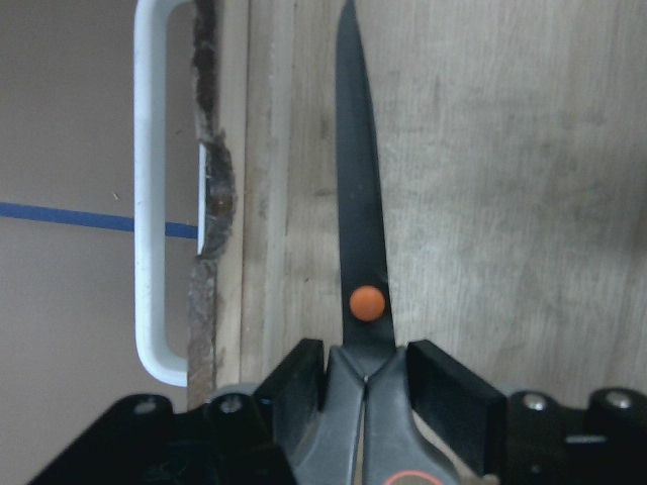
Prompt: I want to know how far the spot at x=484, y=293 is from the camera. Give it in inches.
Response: 8.4

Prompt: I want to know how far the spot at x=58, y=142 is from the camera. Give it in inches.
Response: 12.5

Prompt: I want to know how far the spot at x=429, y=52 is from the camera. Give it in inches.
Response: 8.2

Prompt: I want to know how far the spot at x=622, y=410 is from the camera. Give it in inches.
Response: 3.8

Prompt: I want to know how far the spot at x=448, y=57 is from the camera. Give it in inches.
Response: 8.2

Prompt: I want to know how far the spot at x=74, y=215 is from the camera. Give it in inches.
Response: 12.7

